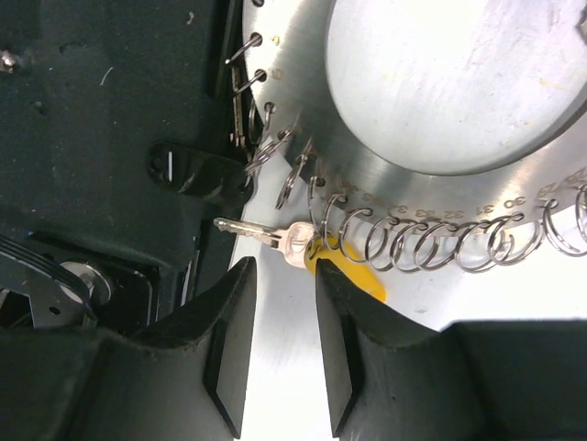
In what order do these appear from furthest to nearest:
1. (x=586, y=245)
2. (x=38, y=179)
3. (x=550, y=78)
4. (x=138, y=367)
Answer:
(x=38, y=179), (x=586, y=245), (x=550, y=78), (x=138, y=367)

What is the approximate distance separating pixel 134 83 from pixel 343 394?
0.423 ft

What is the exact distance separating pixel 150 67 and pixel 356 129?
7.9cm

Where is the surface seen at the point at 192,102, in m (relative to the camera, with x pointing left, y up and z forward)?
(0.038, 0.045, 0.138)

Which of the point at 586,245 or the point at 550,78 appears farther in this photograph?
the point at 586,245

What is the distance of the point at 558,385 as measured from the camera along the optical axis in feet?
0.098

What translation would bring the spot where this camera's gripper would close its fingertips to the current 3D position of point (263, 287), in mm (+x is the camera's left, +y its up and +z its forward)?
(11, -15, 31)

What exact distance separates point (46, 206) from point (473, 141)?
0.190 metres

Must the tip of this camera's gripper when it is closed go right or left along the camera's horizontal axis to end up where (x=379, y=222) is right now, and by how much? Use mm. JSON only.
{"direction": "right", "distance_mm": 39}

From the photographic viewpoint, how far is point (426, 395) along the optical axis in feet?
0.128

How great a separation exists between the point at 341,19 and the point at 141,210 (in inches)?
4.60

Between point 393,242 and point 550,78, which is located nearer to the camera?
point 550,78

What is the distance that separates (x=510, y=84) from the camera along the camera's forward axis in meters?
0.117

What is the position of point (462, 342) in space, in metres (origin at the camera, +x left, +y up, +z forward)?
(-0.015, -0.011, 0.032)

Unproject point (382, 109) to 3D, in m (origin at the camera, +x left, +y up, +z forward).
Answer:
(-0.032, 0.039, 0.128)

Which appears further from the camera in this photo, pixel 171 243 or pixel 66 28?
pixel 171 243

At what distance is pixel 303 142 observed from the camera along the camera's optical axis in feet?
0.453

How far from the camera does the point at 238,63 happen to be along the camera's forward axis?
13.1 centimetres

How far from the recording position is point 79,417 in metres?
0.031

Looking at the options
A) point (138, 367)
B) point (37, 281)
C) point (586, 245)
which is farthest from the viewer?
point (37, 281)

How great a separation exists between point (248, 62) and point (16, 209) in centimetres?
13.9

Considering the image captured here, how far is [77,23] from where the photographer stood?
0.128 metres

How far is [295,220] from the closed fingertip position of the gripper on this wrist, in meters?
0.021

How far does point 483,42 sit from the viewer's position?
0.370 feet

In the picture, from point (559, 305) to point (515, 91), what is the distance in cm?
10.0

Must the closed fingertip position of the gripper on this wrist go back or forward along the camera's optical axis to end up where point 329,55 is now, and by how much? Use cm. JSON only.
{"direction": "back", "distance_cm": 2.7}

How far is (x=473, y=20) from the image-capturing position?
11.0 centimetres
